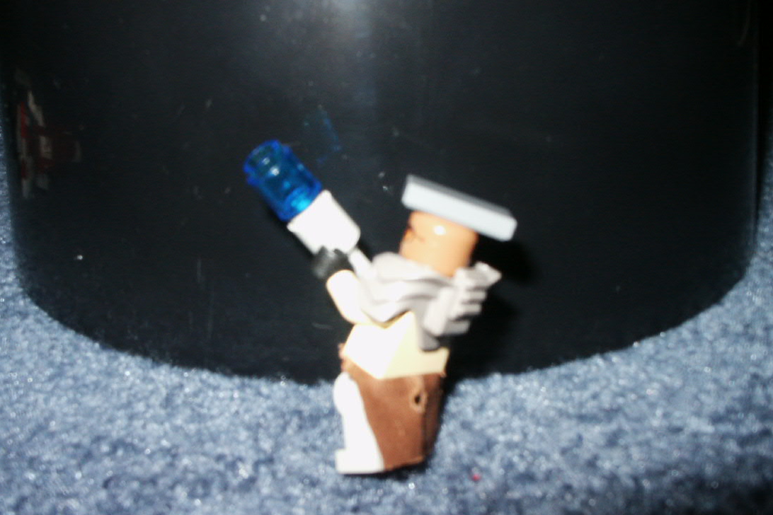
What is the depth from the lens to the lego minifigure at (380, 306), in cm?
13.7
